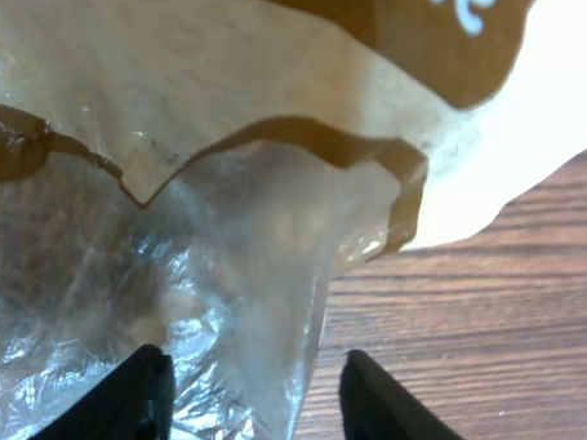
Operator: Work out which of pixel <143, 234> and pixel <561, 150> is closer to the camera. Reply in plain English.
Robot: Pretty sure it's pixel <143, 234>.
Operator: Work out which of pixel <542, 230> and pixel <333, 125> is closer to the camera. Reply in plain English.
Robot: Pretty sure it's pixel <333, 125>.
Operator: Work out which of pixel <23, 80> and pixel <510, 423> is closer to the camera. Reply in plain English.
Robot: Pretty sure it's pixel <23, 80>.
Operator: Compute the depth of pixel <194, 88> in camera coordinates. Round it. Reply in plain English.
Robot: That's 4 in.
